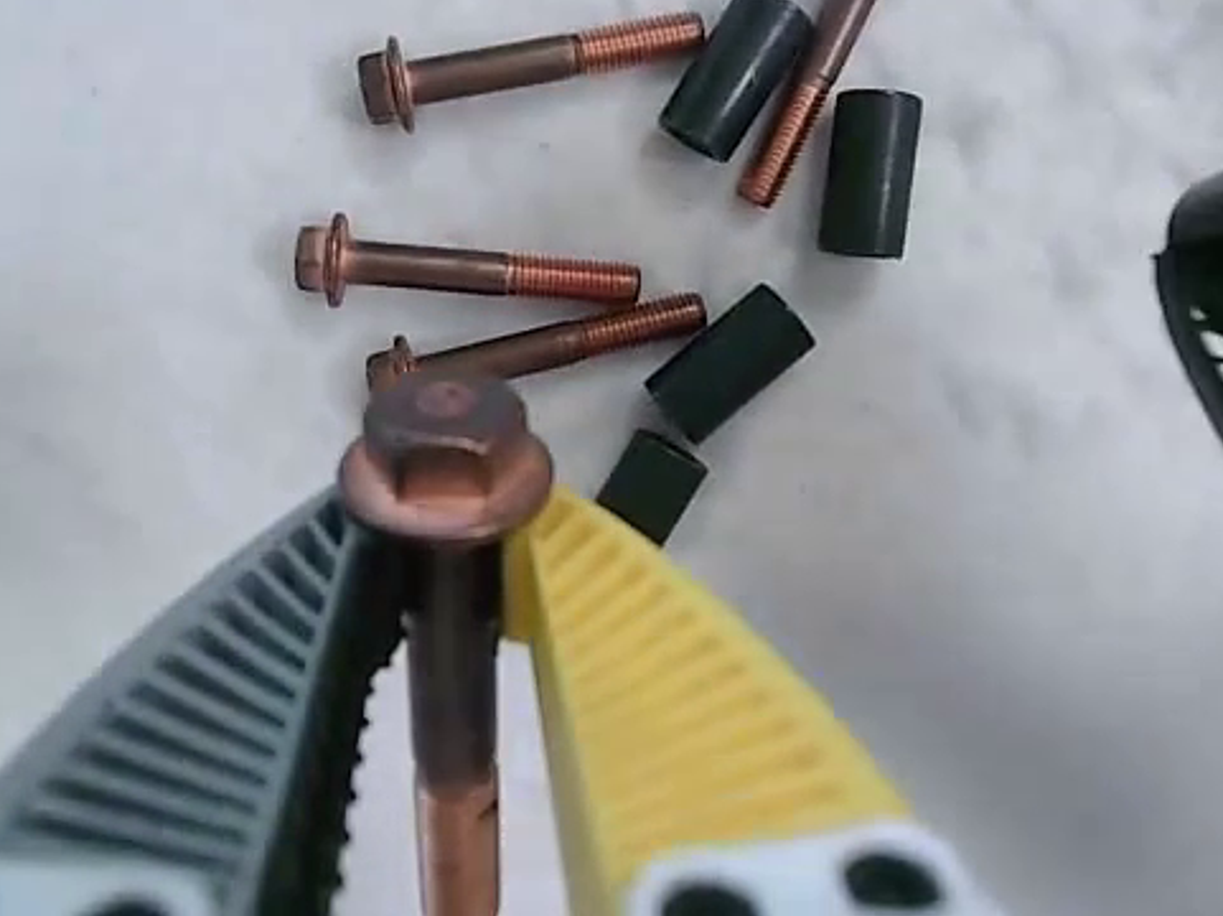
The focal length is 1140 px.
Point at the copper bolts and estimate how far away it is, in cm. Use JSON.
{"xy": [471, 268], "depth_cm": 25.6}
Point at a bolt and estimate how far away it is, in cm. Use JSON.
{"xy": [438, 477], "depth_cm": 11.1}
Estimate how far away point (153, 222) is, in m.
0.265
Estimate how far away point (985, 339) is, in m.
0.246
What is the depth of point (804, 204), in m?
0.253
